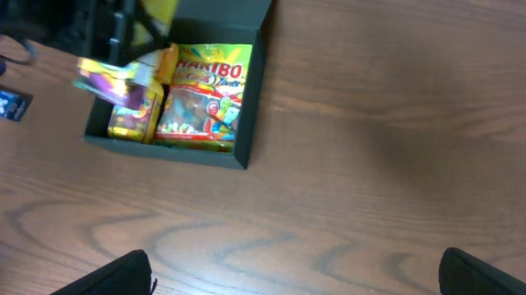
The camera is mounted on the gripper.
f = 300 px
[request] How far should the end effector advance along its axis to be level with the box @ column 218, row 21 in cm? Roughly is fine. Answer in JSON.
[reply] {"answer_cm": 37}
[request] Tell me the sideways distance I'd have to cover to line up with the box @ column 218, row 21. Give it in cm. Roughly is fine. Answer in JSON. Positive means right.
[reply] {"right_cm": -10}
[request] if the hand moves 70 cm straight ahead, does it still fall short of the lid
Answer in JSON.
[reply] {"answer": false}
